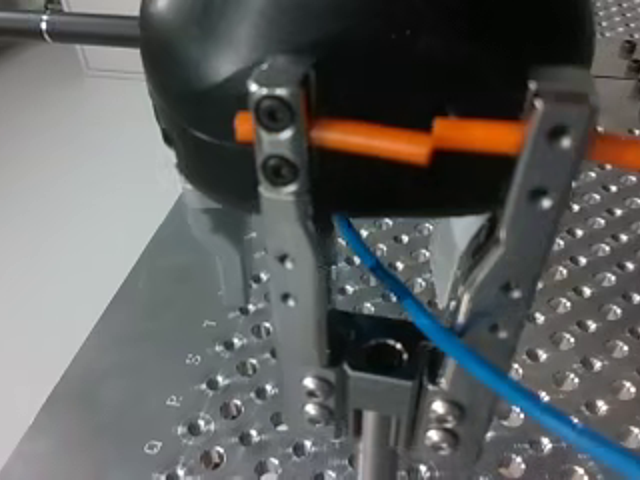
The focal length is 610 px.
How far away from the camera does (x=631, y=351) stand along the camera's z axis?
24.9 centimetres

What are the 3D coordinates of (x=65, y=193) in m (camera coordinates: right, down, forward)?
(-0.640, -0.118, 1.510)

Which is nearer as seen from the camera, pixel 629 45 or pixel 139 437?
pixel 139 437

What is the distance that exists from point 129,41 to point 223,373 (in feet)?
1.458

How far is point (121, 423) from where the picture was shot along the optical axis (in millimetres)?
231

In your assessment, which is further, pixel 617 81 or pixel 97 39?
pixel 97 39

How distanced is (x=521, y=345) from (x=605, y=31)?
329mm

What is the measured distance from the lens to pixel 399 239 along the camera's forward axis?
1.002 feet

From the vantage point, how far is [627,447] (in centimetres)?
21.8

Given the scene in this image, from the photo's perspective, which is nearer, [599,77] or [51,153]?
[599,77]

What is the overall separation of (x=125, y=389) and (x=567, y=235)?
0.711ft

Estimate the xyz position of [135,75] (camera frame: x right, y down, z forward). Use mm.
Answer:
(-577, -515, 1893)

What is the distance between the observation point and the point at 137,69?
6.168 ft

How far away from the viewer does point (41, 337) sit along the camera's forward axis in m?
1.185

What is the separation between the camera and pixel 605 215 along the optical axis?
312mm

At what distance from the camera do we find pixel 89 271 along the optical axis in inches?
51.70

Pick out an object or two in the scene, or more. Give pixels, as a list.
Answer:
- blue cable (439, 335)
- clip (385, 363)

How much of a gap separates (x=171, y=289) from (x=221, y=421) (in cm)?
7.9
